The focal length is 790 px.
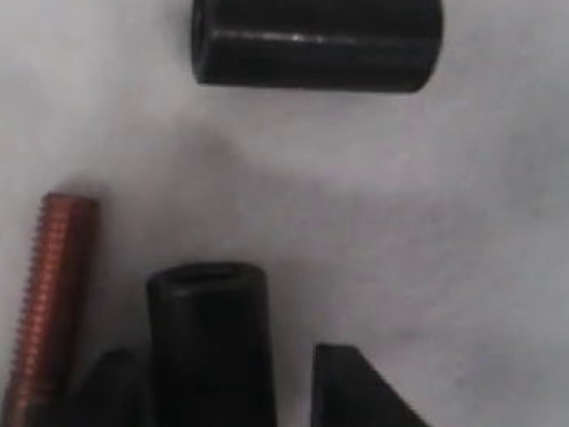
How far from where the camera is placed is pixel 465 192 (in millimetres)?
138

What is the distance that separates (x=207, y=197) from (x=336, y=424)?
0.043 m

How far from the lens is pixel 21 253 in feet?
0.392

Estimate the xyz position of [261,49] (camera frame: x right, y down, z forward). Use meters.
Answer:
(-0.003, -0.023, 0.110)

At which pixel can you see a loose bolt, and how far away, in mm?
(45, 303), 112 mm

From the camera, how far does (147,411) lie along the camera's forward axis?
4.59 inches

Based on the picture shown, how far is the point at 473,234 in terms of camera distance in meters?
0.139

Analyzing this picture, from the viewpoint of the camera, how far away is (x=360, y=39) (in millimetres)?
112

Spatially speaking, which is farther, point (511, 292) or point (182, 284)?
point (511, 292)

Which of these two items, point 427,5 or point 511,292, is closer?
point 427,5

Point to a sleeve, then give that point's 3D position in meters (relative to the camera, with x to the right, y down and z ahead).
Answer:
[211, 337], at (-0.010, 0.017, 0.108)

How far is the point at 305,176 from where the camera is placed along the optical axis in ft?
0.427

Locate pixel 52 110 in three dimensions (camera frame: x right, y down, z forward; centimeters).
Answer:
(-3.5, -1.6, 11.8)

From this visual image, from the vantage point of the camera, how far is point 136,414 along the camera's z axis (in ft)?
0.336

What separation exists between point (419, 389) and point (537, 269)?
2.9 cm

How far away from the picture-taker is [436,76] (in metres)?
0.134

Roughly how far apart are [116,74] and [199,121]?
0.015 metres

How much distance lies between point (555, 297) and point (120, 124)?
3.19 inches
